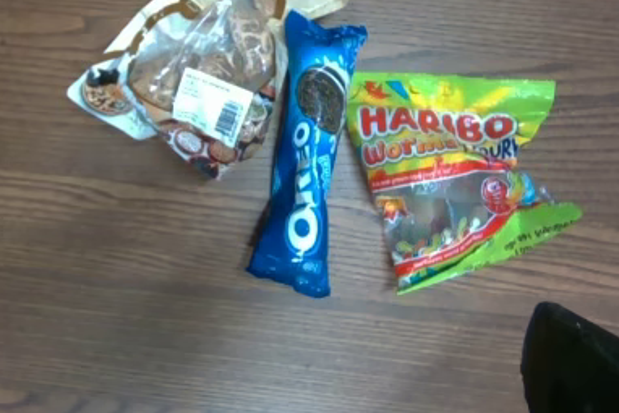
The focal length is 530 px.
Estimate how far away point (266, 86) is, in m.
0.364
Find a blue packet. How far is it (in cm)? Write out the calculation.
Location: (289, 259)
Edges: (288, 284), (326, 30)
Size in the image = sqrt((326 - 288)^2 + (284 - 30)^2) = 257 px
True size ≈ 18.1 cm
Depth = focal length * true size / size in the image = 530 * 18.1 / 257 = 37.3 cm
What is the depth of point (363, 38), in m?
0.382
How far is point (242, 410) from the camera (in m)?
0.388
